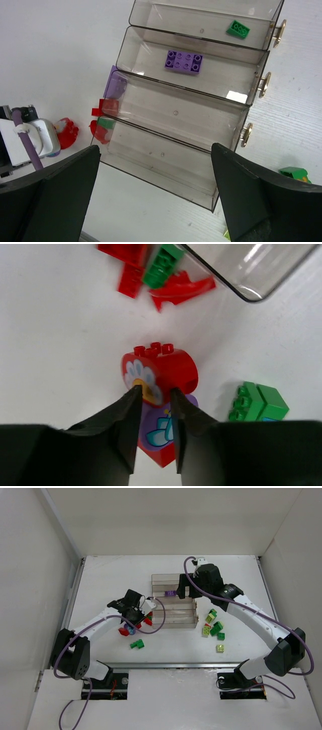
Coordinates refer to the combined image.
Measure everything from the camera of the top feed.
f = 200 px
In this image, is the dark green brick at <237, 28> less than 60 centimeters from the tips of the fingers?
Yes.
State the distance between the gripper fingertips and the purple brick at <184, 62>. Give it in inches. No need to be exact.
I estimate 9 inches.
